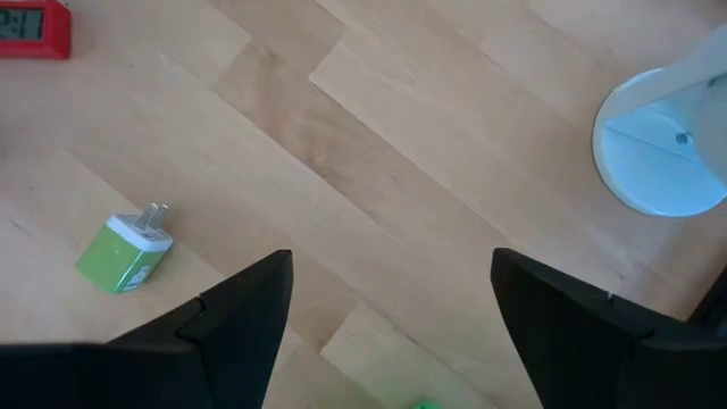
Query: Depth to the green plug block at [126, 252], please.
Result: The depth is 21.6 cm.
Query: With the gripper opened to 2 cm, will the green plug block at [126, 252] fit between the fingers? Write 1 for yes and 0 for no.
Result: 0
